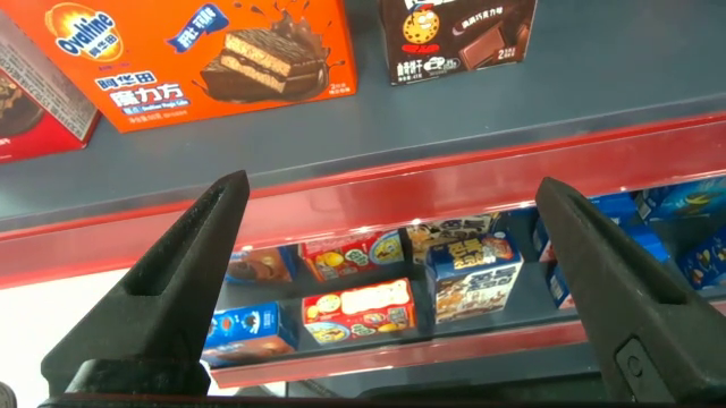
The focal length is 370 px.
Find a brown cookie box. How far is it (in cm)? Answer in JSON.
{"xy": [459, 39], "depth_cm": 22.4}
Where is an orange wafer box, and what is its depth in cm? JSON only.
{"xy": [216, 57], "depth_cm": 21.9}
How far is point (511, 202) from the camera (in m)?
0.227
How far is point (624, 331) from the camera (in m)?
0.082
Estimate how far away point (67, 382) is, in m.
0.063
